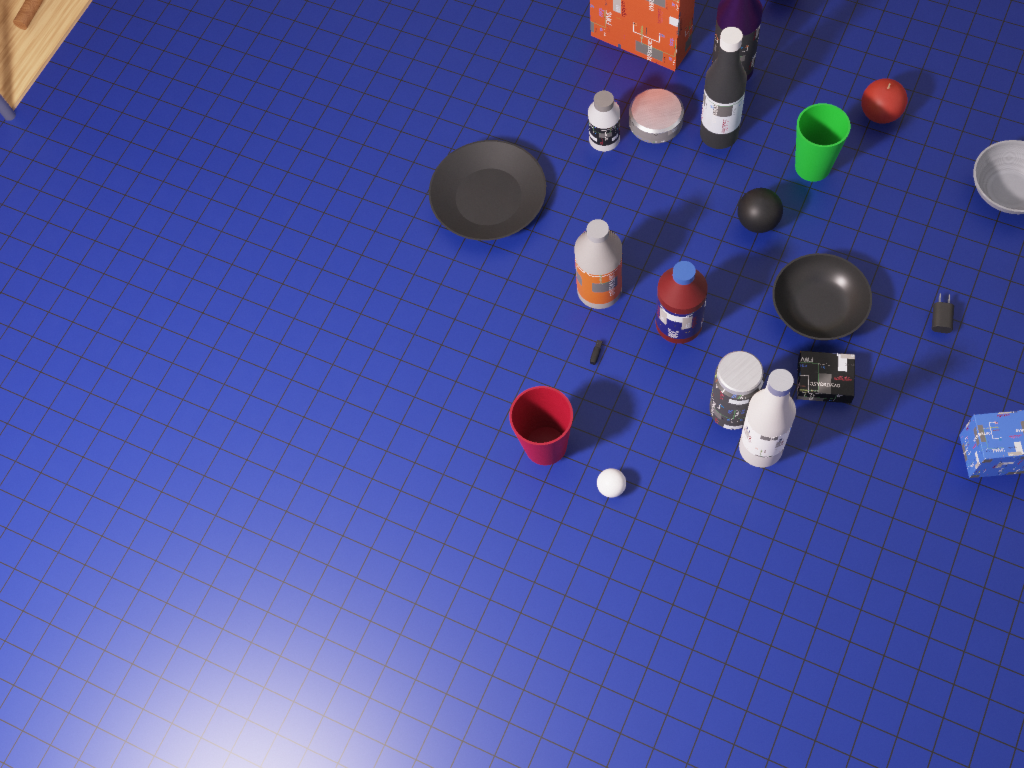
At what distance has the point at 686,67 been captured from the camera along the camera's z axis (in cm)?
196.8

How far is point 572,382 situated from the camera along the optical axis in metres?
1.76

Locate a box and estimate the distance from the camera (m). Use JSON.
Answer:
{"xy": [826, 377], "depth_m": 1.703}

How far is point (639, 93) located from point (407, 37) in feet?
1.35

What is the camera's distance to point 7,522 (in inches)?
68.72

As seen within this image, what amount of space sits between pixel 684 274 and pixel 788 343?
0.730ft

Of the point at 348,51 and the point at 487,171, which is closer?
the point at 487,171

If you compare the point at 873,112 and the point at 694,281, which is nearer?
the point at 694,281

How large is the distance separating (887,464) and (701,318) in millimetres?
324

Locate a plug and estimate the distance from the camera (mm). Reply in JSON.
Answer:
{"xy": [943, 316], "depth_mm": 1735}

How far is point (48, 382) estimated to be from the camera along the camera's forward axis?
183.1 cm

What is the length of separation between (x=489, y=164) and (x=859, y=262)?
0.58 meters

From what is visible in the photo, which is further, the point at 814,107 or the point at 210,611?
the point at 814,107

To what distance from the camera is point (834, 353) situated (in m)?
1.72

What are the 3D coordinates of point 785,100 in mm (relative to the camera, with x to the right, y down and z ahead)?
(432, -447, 1927)

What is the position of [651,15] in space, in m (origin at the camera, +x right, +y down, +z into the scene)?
(0.215, -0.567, 1.879)

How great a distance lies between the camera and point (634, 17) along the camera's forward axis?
190.6 centimetres

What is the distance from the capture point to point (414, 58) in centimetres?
202.0

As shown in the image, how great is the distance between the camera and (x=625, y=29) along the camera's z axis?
1.94 meters
